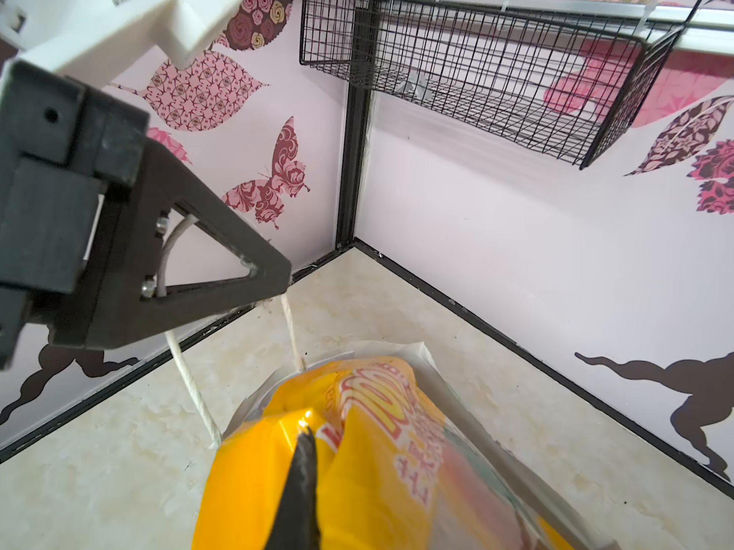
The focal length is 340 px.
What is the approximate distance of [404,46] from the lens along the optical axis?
504 mm

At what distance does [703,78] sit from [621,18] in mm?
98

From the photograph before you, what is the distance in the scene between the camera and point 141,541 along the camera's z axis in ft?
1.064

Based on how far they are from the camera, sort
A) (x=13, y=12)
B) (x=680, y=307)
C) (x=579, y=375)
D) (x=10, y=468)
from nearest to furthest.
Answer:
(x=13, y=12)
(x=10, y=468)
(x=680, y=307)
(x=579, y=375)

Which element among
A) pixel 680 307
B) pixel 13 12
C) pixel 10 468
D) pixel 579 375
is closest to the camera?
pixel 13 12

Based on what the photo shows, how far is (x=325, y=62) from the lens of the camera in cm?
46.8

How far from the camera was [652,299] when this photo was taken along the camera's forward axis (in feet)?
1.599

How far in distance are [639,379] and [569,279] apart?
155mm

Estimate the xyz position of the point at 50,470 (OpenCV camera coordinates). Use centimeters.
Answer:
(-36.7, 21.3, 34.6)

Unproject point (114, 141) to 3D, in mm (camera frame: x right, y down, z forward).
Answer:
(-65, -32, 76)

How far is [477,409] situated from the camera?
502 mm

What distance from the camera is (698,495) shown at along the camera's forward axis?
472 mm

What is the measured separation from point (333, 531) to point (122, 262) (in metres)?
0.092

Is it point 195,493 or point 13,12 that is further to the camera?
point 195,493

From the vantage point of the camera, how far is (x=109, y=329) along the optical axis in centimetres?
9.6

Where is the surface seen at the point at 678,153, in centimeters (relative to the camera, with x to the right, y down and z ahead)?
(33.1, -12.4, 41.4)

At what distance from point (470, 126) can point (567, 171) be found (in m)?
0.143

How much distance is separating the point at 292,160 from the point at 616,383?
1.924 ft

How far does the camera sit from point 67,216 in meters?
0.070

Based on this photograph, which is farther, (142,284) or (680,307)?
(680,307)

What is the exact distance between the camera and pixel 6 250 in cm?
6.3

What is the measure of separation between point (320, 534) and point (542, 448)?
49.9 centimetres
